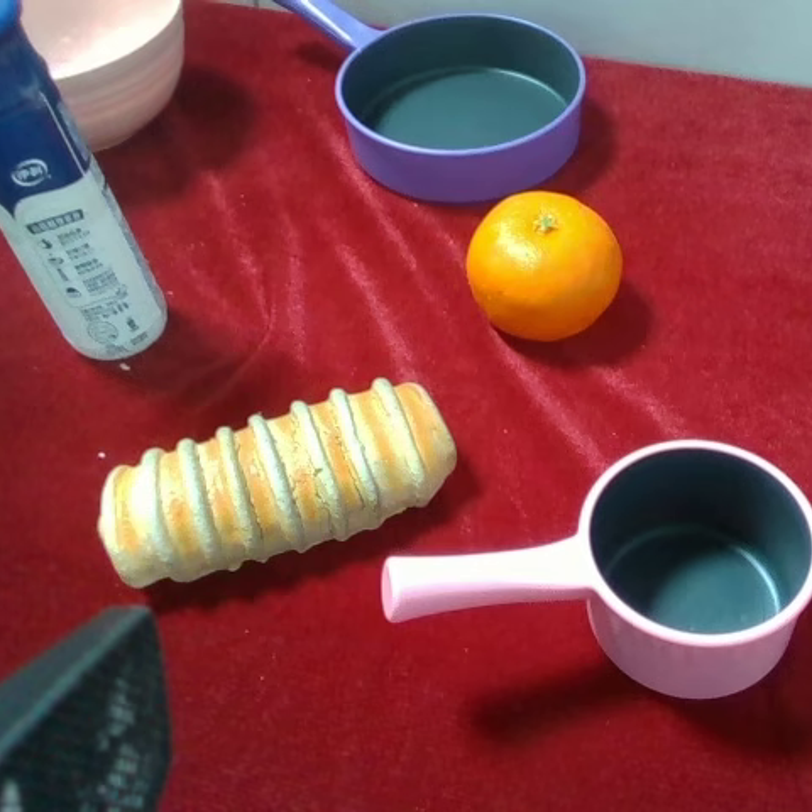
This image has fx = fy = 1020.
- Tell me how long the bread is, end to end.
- About 140mm
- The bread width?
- About 57mm
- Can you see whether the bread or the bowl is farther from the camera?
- The bowl
